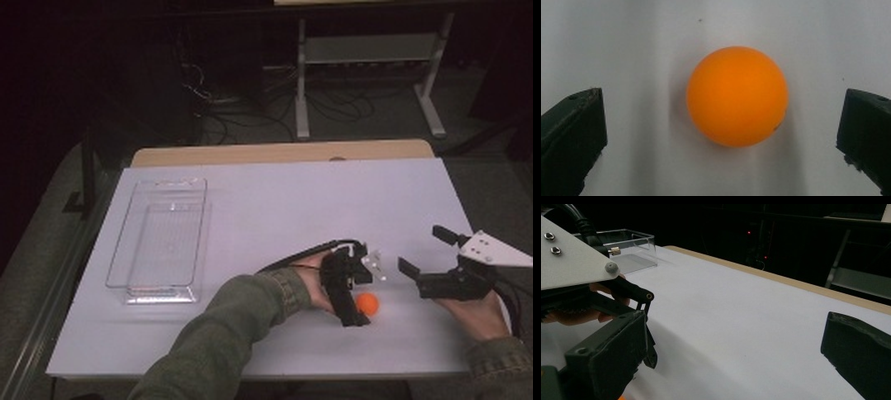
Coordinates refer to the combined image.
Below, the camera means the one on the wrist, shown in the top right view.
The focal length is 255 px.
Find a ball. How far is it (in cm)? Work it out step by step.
Location: (738, 98)
Edges: (687, 96), (788, 96)
Size in the image = 788 - 687 = 101 px
Actual size ≈ 3.8 cm
Depth = focal length * actual size / size in the image = 255 * 3.8 / 101 = 9.6 cm
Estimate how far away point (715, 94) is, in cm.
9.1
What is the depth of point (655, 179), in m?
0.11
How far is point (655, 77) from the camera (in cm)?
12.5
